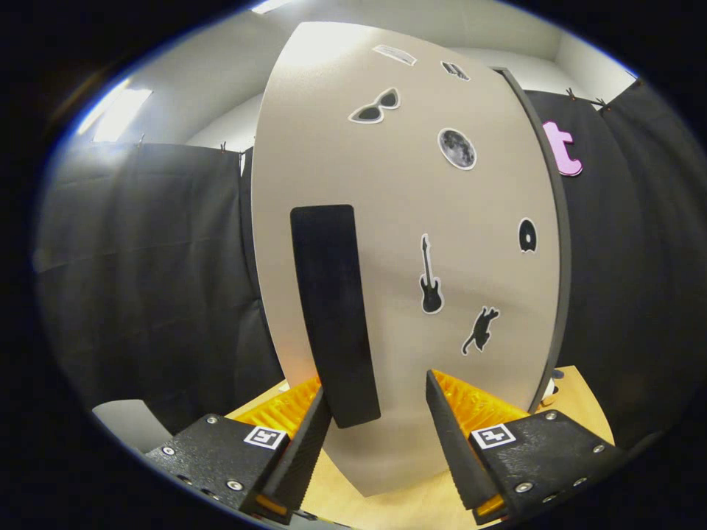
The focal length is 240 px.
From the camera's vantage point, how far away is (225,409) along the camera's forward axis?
1.034 metres

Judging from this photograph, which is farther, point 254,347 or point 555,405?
point 254,347

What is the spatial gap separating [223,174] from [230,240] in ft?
1.434

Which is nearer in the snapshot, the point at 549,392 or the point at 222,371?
the point at 549,392

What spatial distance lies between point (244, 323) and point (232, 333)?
0.101 meters

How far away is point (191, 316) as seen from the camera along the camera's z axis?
1.008 metres

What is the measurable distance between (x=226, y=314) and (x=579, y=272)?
1526mm

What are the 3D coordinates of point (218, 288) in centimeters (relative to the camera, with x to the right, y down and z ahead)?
(-68.9, 12.5, 108.3)

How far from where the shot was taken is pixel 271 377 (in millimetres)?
1129

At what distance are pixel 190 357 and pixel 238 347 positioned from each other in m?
0.311

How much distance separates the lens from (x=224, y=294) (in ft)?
3.588

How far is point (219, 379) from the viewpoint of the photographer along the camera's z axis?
1045 millimetres

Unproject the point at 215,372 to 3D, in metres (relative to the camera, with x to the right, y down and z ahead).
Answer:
(-0.782, 0.655, 1.039)

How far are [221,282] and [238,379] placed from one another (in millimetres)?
617

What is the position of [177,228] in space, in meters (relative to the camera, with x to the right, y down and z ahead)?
(-0.898, -0.219, 0.970)

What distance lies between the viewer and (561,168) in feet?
1.703

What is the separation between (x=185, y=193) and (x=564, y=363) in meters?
1.904

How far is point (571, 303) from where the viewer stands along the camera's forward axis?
0.557 meters

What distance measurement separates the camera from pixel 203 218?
3.460 feet

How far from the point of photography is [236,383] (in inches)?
42.50
